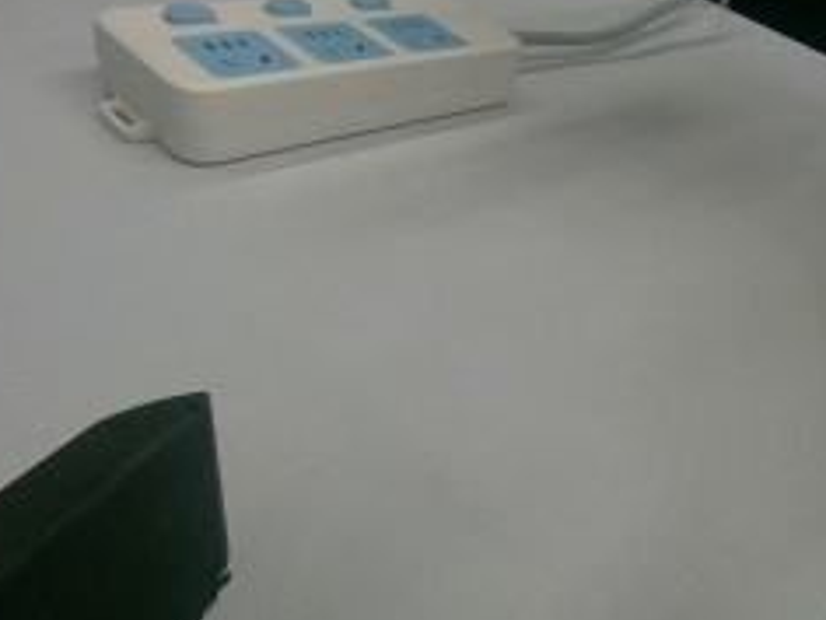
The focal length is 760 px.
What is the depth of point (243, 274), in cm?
22.9
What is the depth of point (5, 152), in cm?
24.5
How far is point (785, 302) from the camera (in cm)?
28.8
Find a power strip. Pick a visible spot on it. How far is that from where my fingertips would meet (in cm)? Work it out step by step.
Where the fingertips would meet: at (586, 418), depth ≈ 11.4 cm
Power strip: at (239, 78), depth ≈ 25.6 cm
Ahead = object depth - fingertip depth = 25.6 - 11.4 = 14.2 cm
Right of the fingertips ≈ -10.5 cm
Down from the fingertips ≈ -10.6 cm
Distance = √(ahead² + right² + down²) = √(14.2² + (-10.5)² + (-10.6)²) = 20.6 cm
